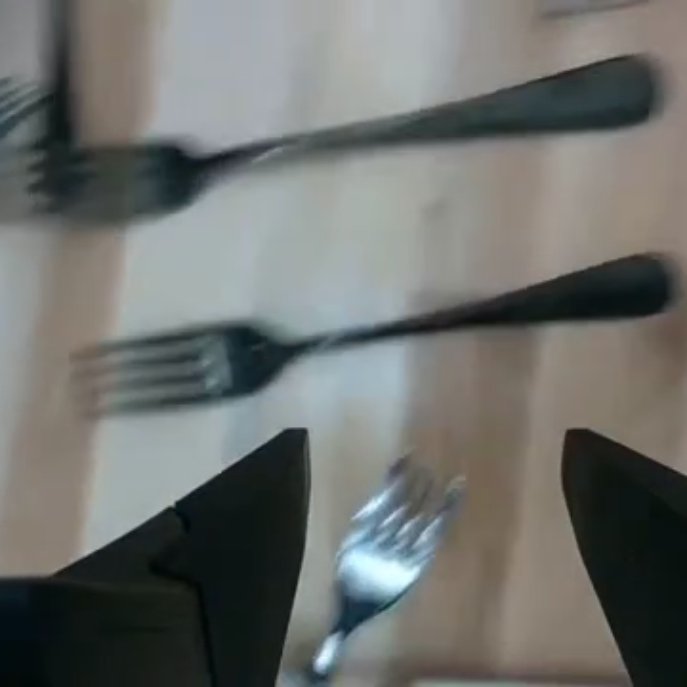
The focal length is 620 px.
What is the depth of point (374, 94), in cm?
18.4
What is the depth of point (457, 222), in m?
0.178
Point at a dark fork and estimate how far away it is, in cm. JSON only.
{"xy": [207, 363], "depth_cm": 18.6}
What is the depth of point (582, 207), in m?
0.174
